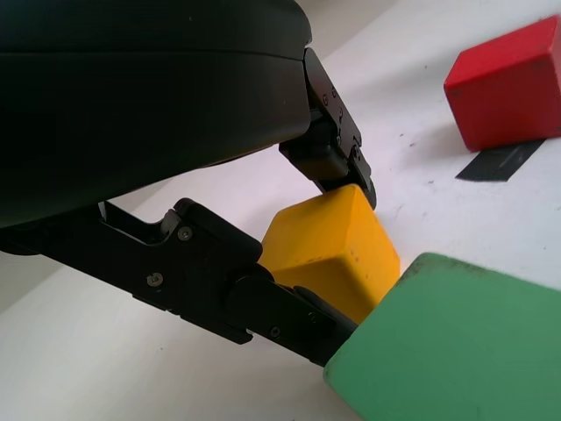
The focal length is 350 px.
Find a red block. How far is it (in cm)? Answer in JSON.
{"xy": [508, 83], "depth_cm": 16.6}
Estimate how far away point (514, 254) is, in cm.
14.3
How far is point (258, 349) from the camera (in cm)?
18.3
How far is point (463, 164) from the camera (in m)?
0.199
